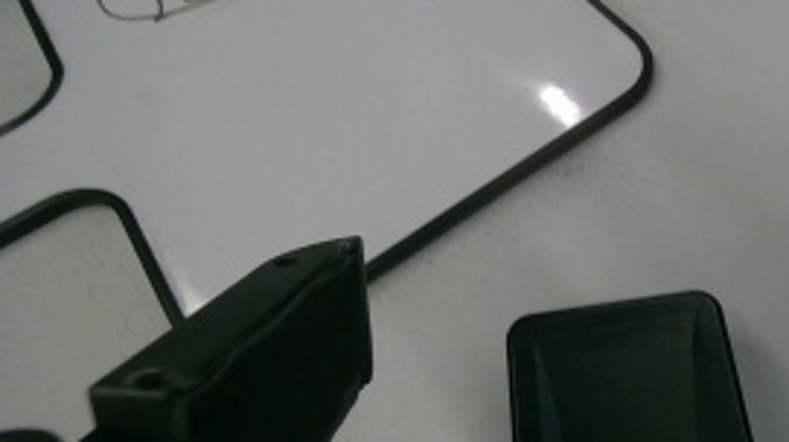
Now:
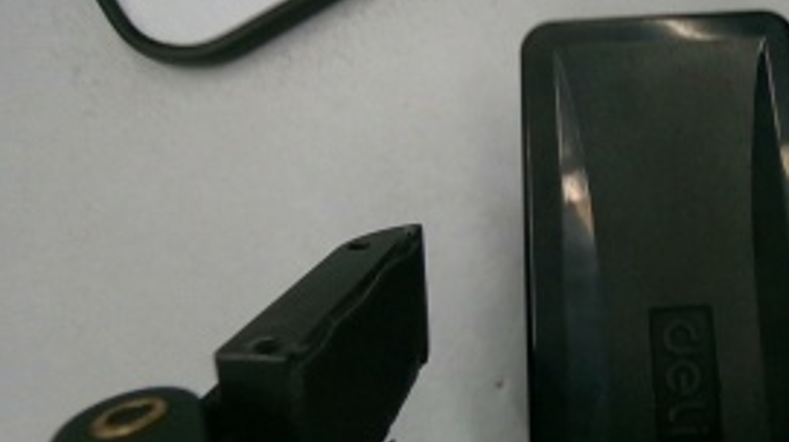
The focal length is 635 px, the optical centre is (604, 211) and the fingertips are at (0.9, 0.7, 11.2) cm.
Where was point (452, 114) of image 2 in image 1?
[454, 382]
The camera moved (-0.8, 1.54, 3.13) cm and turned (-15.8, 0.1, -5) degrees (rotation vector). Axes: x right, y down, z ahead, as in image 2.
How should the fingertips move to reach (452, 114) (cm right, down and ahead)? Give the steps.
Same point in image 1: (454, 382)
Lens distortion: small
Without the rotation = (454, 382) rotated by (15.8, -0.1, 5) degrees = (451, 190)
Shift in y = 190 - 114 = 76 px
Pixels from centre = 190 - 211 = -21 px
Depth = (focal length * move down - pixels from centre * move ahead) / shift = (635 * 1.54 - (-21) * 3.13) / 76 = (977.9 - (-65.73)) / 76 = 1043.63 / 76 = 13.7 cm
Right of the camera = (x - centre x) * depth / focal length = (452 - 604) * 13.7 / 635 = -3.3 cm
Down from the camera = (y - centre y) * depth / focal length = (114 - 211) * 13.7 / 635 = -2.1 cm
Offset = (right, down, depth) - fingertips = (-3.3, -2.1, 13.7) - (0.9, 0.7, 11.2) = (-4.2, -2.8, 2.5) cm
Between the fingers? no
